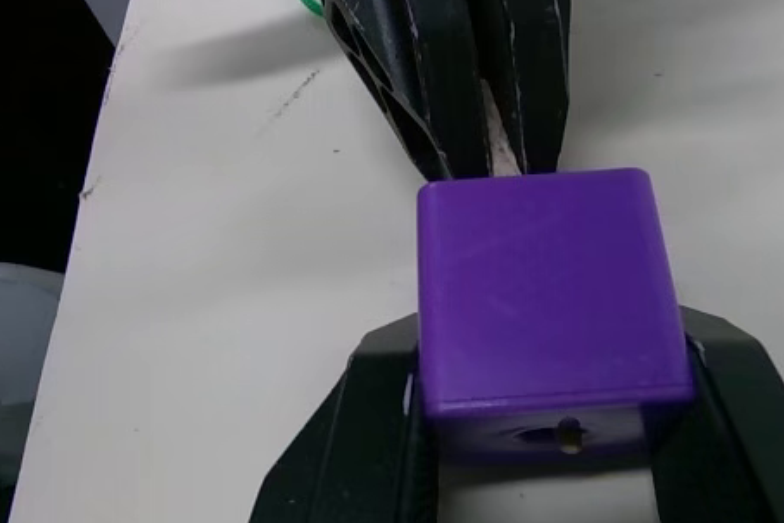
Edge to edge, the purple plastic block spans 3 centimeters.
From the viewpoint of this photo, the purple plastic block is 7 centimeters away.
